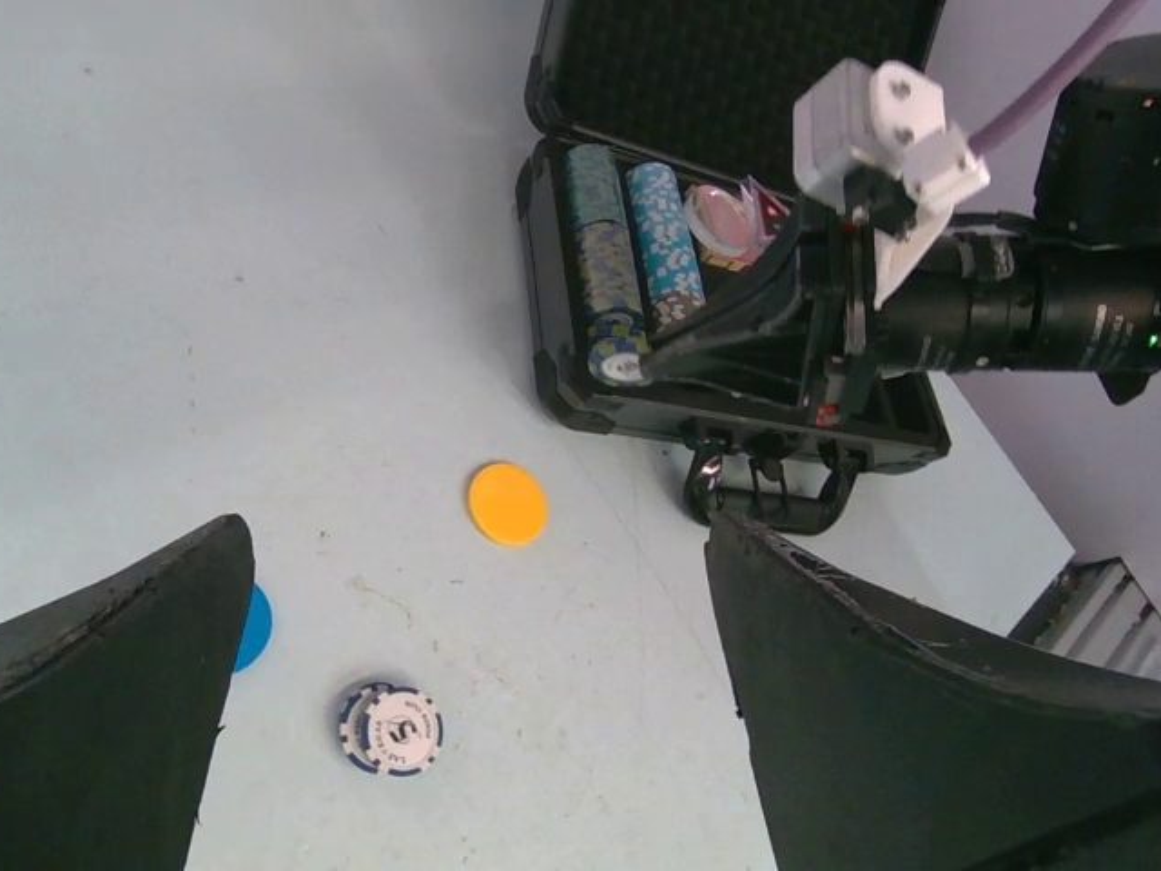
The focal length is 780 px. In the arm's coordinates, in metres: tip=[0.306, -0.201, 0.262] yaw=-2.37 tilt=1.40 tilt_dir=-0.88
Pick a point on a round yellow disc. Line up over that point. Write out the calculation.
Round yellow disc: at (507, 499)
Going straight down, the gripper lands at: (259, 724)
Error right in the image ≈ 0.124 m
Error up in the image ≈ 0.130 m
Image right, in the arm's axes = (cos(yaw), sin(yaw)) = (cos(-2.37), sin(-2.37)) = (-0.717, -0.697)
Image up, in the arm's axes = (-sin(yaw), cos(yaw)) = (0.697, -0.717)
Move = error right × image right + error up × image up = 0.124 × (-0.717, -0.697) + 0.130 × (0.697, -0.717) = (0.002, -0.180) m
New position = tip + move = (0.306, -0.201) + (0.002, -0.180) = (0.308, -0.381) m
Distance to move = √(0.002² + (-0.180)²) = 0.180 m
Already lined up (within 0.02 m)? 0.180 ≥ 0.02, so no
